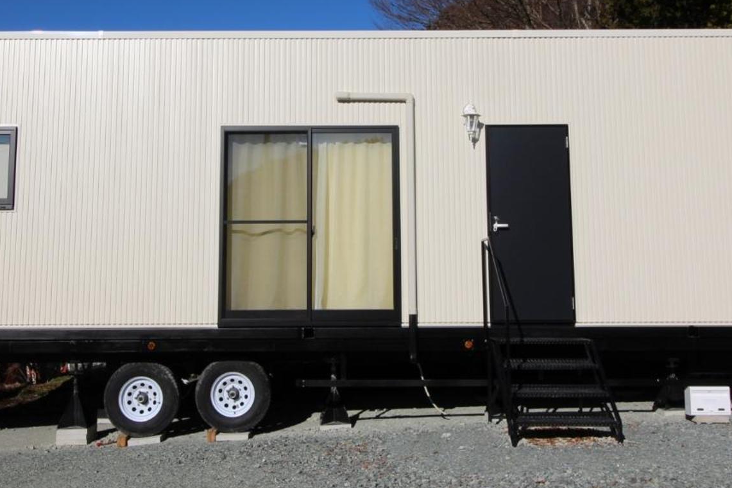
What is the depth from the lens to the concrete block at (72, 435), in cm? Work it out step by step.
Edges: (54, 437), (94, 435)
Physical size across the line of sight ≈ 29.1 cm
Apparent size = √((94 − 54)² + (437 − 435)²) = 40 px
Focal length ≈ 850 px
Distance = focal length × physical size ÷ apparent size = 850 × 29.1 ÷ 40 = 618.4 cm
